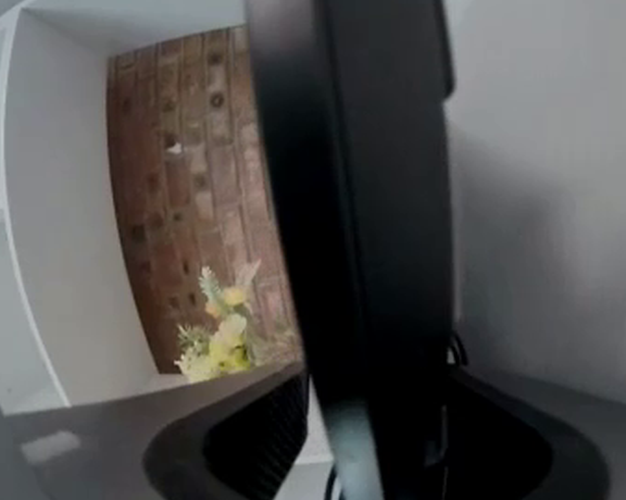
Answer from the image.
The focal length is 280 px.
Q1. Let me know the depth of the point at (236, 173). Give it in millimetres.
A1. 569

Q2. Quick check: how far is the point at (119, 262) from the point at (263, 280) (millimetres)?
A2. 297

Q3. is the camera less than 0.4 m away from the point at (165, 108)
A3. No.

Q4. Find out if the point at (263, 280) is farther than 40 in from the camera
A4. No.

